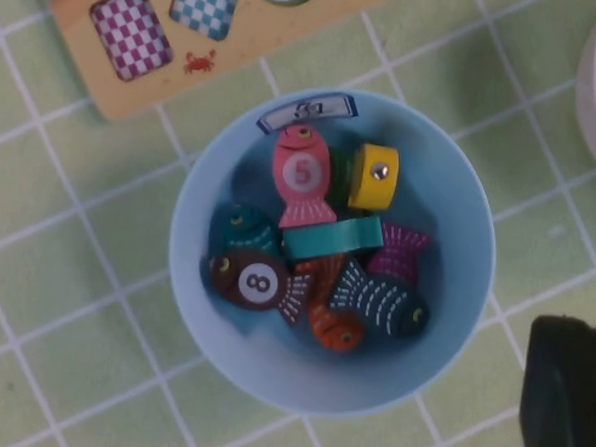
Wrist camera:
The camera sees the spot at pixel <284, 178> at a depth of 0.33 meters.
The 3D distance between the spot at pixel <13, 420> and the spot at pixel <284, 178> comes to 0.18 meters.
In camera coordinates, the spot at pixel <177, 356> has a depth of 0.36 meters.
The image puts the spot at pixel <522, 149> at a depth of 0.37 meters.
The vector from the spot at pixel <566, 328> to the spot at pixel <177, 356> has a length of 0.28 meters.
